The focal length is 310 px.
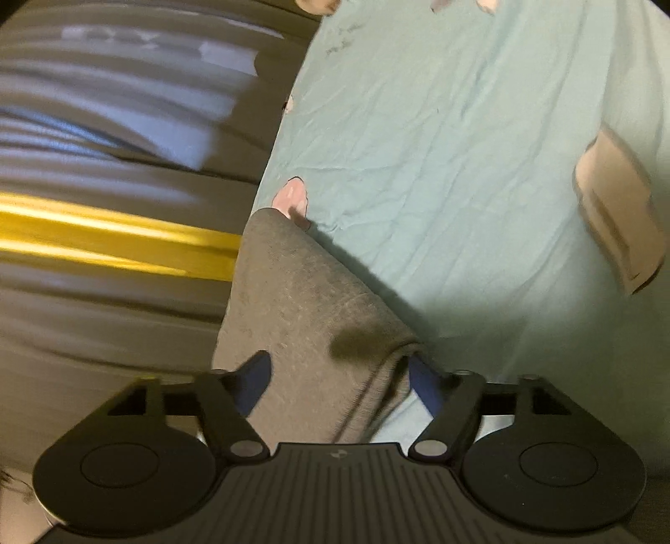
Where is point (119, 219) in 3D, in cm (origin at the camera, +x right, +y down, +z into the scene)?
(-87.0, -26.3, 100.2)

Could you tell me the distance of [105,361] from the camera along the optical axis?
1142 millimetres

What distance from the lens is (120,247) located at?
3.483 feet

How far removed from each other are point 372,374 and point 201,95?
4.228 feet

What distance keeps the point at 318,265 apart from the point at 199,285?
1.227 m

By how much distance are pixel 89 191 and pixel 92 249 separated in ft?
0.830

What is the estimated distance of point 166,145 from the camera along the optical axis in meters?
0.984

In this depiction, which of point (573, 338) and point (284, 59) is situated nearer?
point (573, 338)

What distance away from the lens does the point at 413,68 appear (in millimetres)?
216

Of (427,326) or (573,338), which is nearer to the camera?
(573,338)

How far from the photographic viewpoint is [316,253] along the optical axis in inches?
9.17

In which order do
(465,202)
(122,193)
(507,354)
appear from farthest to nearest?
(122,193) → (465,202) → (507,354)

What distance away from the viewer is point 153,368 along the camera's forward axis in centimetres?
126.7

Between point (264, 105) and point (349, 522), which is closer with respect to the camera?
point (349, 522)

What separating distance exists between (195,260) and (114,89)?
826 millimetres

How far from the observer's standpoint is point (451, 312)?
16.5 centimetres

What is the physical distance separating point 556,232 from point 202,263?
1.301 m

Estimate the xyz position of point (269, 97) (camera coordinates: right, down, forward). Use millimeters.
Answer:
(-287, -777, 1103)

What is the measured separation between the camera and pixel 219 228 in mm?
1166

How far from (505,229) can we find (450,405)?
105 mm

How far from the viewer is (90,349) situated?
109.3 centimetres

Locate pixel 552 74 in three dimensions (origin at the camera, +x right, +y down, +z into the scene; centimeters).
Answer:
(11.7, -11.6, 11.1)

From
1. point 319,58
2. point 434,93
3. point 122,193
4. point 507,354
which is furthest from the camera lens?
point 122,193
